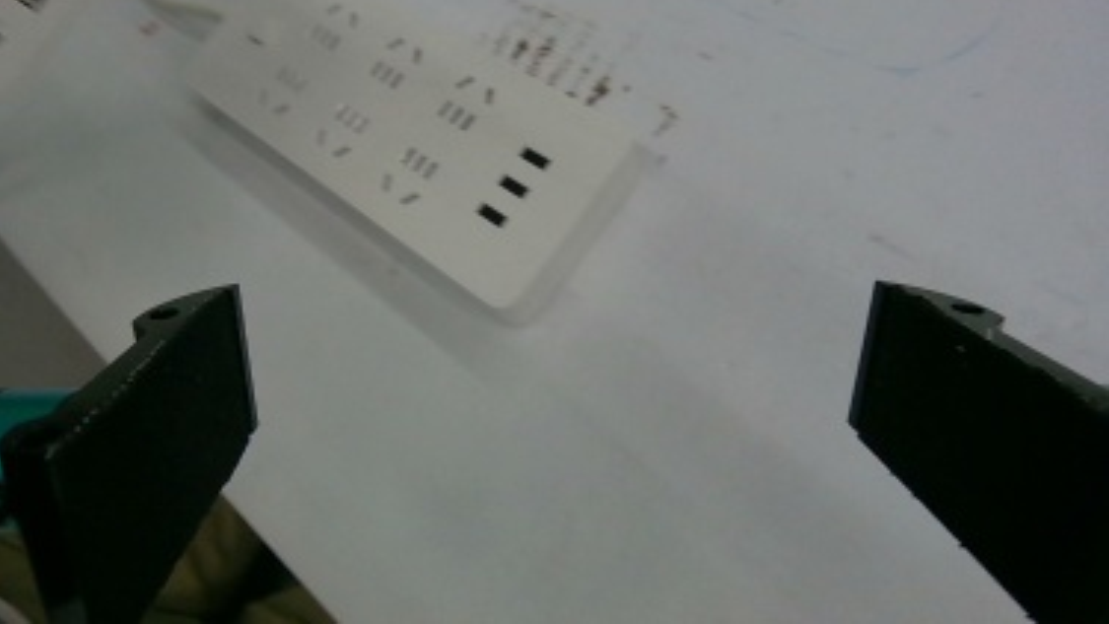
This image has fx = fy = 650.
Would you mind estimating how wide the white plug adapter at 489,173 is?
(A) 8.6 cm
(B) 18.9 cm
(A)
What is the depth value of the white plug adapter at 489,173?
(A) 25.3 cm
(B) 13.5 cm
(A)
